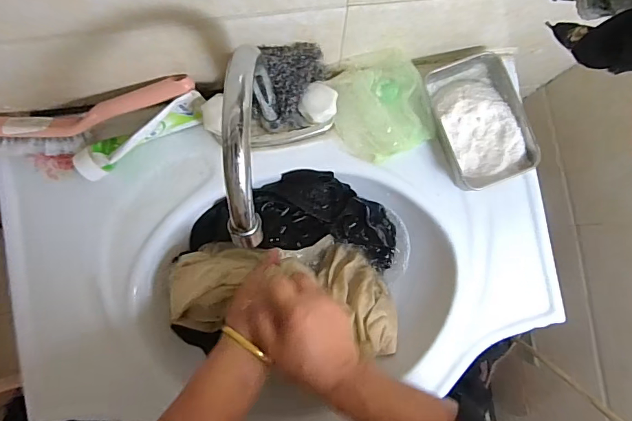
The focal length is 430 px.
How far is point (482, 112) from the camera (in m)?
0.498
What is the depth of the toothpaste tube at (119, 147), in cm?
46.1
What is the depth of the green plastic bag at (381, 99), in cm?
50.2
